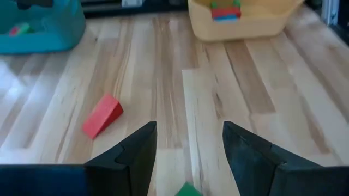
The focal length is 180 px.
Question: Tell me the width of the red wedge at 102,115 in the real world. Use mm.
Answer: 35 mm

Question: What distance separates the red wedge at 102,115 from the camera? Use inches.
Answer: 10.0 in

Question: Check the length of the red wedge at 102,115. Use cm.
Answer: 6.5 cm

